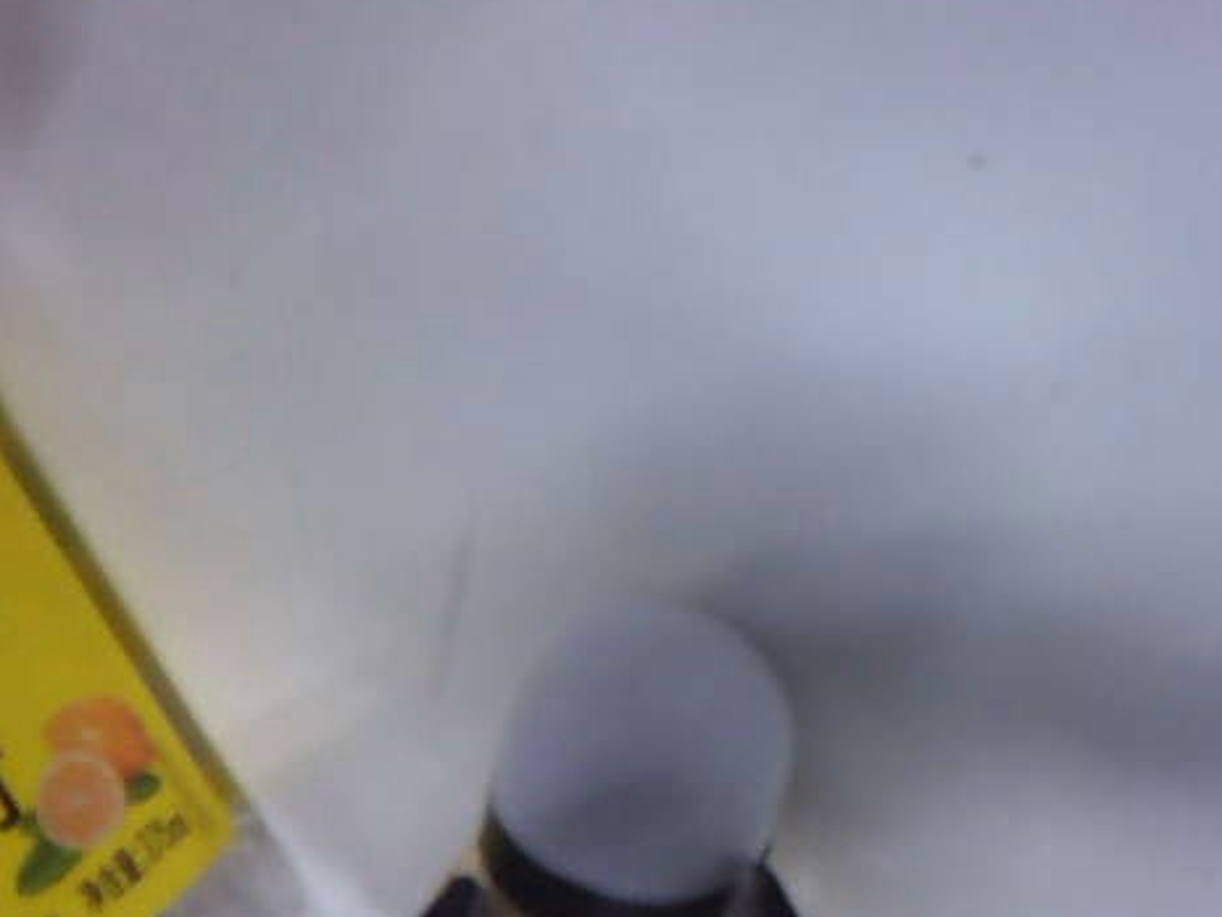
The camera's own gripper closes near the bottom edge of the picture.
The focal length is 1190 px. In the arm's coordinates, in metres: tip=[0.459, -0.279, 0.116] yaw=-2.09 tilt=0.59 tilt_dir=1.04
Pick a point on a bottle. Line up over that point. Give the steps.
Bottle: at (30, 744)
Spot straight below the gripper: (619, 906)
Gap right in the image: about -0.090 m
Gap up in the image: about -0.028 m, after correcting for the viewing angle (in raw pixels, the point is above the landing spot)
Image right, in the arm's axes = (cos(yaw), sin(yaw)) = (cos(-2.09), sin(-2.09)) = (-0.496, -0.868)
Image up, in the arm's axes = (-sin(yaw), cos(yaw)) = (0.868, -0.496)
Move = gap right * image right + gap up * image up = -0.090 * (-0.496, -0.868) + (-0.028) * (0.868, -0.496) = (0.020, 0.092) m
Target = tip + move = (0.459, -0.279) + (0.020, 0.092) = (0.479, -0.187) m
Length of the move = sqrt(0.020^2 + 0.092^2) = 0.094 m
Already lined up (within 0.02 m)? 0.094 >= 0.02, so no
